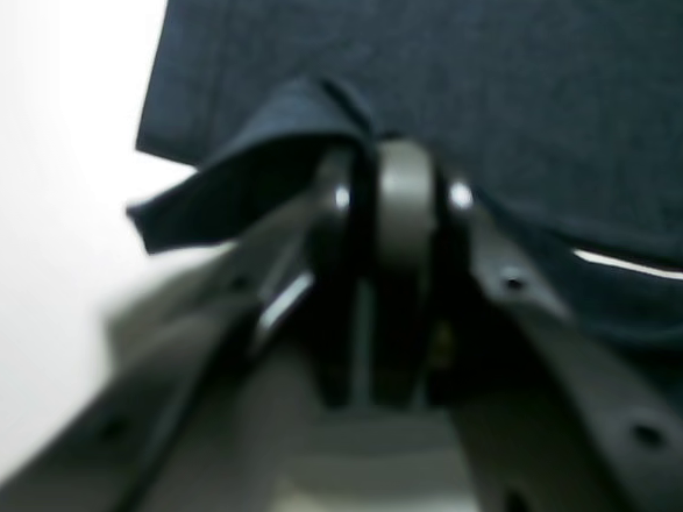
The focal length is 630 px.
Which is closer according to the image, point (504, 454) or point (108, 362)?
point (504, 454)

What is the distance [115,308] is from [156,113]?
0.062 metres

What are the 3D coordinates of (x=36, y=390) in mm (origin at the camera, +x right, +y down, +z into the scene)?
(-74, 33, 160)

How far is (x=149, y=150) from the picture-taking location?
0.190m

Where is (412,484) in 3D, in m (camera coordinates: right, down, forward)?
(0.020, 0.063, 0.176)

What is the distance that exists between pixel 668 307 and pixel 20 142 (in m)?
0.213

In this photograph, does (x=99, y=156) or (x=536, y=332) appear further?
(x=99, y=156)

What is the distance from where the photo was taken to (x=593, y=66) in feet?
0.823

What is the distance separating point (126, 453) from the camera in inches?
2.39

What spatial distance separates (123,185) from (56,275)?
3.1cm

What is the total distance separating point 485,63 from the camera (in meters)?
0.236

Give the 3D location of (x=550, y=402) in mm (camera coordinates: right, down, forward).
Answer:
(23, 16, 68)

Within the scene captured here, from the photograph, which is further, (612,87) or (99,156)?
(612,87)

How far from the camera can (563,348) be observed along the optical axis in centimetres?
7.1

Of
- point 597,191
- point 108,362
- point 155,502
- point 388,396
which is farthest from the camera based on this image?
point 597,191

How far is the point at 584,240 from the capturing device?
0.719 ft

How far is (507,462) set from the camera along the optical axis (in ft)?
0.261

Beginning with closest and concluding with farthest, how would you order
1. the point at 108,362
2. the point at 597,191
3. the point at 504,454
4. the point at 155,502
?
the point at 155,502 < the point at 504,454 < the point at 108,362 < the point at 597,191

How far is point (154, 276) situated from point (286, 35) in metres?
0.096

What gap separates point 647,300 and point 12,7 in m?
0.227

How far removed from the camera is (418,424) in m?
0.181

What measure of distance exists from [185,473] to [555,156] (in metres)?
0.198

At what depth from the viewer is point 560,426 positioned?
6.6 centimetres
